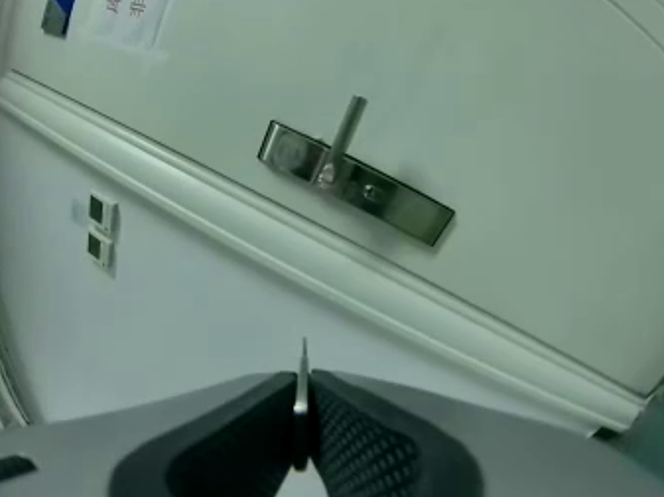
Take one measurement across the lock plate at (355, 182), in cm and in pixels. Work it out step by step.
True span ≈ 32.6 cm
Edge pixels: (264, 138), (445, 230)
Span in pixels = √((445 − 264)² + (230 − 138)²) = 203 px
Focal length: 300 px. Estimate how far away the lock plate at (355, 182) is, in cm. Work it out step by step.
Depth = focal length × true span ÷ span in pixels = 300 × 32.6 ÷ 203 = 48.2 cm
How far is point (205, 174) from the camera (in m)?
0.533
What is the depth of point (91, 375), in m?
0.960
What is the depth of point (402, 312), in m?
0.504
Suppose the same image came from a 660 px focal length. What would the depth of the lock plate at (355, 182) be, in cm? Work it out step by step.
Depth = focal length × true span ÷ span in pixels = 660 × 32.6 ÷ 203 = 106.0 cm
